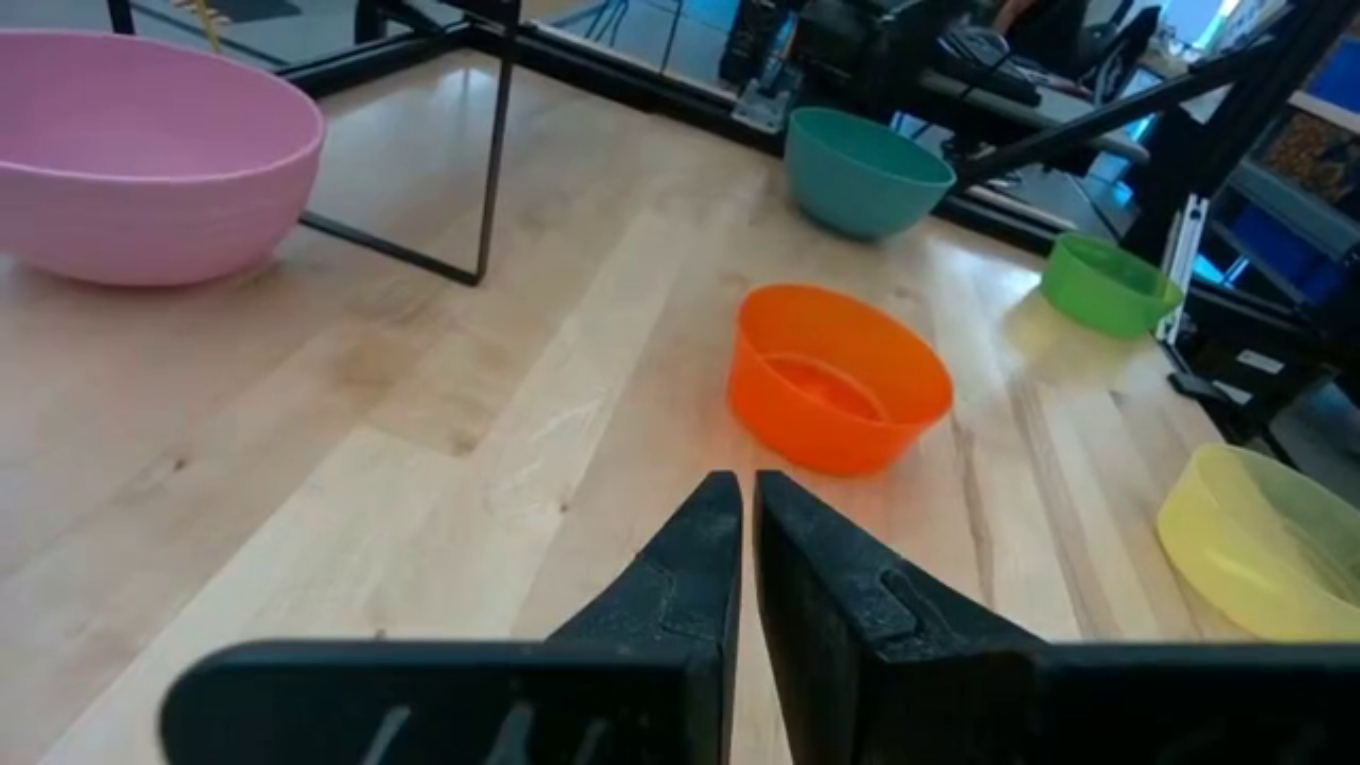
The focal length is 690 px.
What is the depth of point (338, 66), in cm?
51.0
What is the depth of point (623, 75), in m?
0.72
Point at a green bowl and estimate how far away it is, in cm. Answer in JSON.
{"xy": [1116, 296], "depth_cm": 58.7}
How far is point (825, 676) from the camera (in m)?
0.07
